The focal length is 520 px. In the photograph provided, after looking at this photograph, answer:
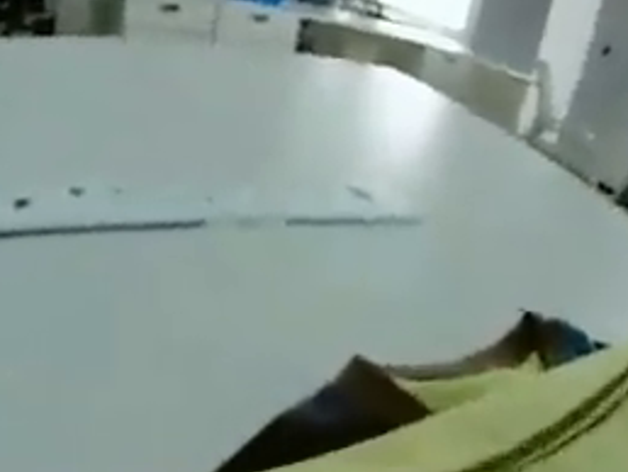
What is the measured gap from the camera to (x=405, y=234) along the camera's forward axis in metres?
0.333

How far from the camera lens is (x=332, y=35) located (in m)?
2.748

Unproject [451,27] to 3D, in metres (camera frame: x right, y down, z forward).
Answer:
(1.428, -2.075, 4.760)

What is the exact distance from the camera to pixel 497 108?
3230mm

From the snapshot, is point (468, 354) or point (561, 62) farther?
point (561, 62)

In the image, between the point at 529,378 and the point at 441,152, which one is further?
the point at 441,152

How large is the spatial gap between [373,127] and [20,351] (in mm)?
446

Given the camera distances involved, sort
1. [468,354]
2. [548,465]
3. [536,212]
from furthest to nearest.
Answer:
[536,212] → [468,354] → [548,465]

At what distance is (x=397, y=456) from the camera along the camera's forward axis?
0.156 metres

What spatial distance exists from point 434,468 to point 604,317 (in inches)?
9.31

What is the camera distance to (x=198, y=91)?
0.520 metres

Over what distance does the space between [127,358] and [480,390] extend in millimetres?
141

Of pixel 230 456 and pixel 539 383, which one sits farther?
pixel 539 383

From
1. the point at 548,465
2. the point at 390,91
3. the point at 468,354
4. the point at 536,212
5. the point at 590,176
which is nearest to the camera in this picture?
the point at 548,465

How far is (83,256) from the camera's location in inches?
8.87

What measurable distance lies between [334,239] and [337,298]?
58 millimetres

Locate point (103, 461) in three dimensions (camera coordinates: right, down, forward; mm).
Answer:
(-63, 68, 138)

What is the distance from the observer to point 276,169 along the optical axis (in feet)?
1.223

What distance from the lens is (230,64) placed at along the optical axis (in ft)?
2.229

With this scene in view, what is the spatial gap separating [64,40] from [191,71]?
24.8 cm

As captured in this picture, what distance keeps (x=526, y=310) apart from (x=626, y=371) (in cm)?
8.3

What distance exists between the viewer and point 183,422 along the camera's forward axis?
161 mm

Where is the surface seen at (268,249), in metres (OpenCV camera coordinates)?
(-0.024, 0.007, 0.273)
